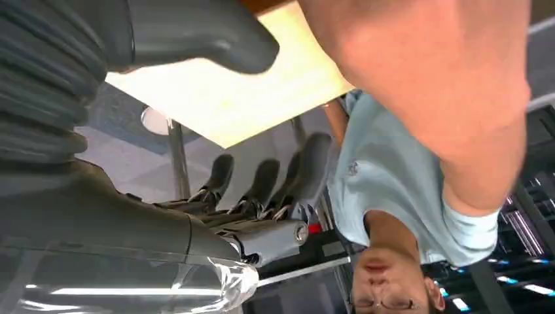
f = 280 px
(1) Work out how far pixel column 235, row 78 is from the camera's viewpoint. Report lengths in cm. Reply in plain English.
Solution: The z-distance from the camera to pixel column 235, row 78 is 46.3 cm.
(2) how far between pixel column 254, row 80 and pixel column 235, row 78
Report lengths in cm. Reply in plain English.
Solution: In the real scene, pixel column 254, row 80 and pixel column 235, row 78 are separated by 3.5 cm, point to point.
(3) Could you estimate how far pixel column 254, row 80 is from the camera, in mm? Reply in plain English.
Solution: Looking through the camera, pixel column 254, row 80 is about 480 mm away.
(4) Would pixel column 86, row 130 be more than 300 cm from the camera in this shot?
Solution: no
